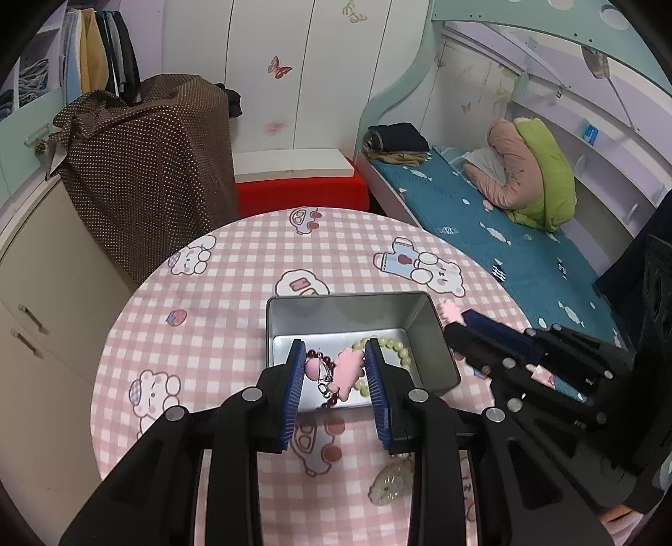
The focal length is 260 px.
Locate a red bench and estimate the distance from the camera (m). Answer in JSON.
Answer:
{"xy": [300, 193], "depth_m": 1.225}

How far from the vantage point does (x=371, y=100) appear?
1228 mm

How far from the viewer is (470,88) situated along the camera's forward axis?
1212 millimetres

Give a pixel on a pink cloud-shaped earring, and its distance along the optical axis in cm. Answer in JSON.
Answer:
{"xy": [347, 372], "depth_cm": 12.4}

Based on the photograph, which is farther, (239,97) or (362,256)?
(239,97)

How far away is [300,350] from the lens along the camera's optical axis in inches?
4.38

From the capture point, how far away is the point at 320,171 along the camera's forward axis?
122.3 cm

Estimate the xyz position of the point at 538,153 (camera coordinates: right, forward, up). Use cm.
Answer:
(105.9, 93.4, 67.5)

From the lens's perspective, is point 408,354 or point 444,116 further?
point 444,116

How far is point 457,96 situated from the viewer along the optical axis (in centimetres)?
125.8

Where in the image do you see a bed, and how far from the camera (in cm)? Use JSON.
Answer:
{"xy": [504, 244], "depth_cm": 96.7}

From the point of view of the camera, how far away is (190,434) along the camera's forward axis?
6.0 cm

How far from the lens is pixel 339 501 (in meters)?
0.159

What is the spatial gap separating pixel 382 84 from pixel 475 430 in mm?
1630

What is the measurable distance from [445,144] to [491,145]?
1.264 feet

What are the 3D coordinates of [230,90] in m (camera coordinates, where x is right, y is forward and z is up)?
(-0.496, 0.888, 0.885)

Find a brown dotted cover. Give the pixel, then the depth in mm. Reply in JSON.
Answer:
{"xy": [147, 168], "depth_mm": 525}

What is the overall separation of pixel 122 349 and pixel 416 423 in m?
0.304

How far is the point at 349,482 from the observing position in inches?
6.78

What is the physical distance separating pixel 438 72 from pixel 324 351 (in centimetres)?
172.4

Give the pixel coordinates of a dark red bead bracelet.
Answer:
(326,361)

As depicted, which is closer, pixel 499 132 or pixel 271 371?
pixel 271 371

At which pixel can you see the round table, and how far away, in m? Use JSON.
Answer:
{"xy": [210, 328], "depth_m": 0.252}
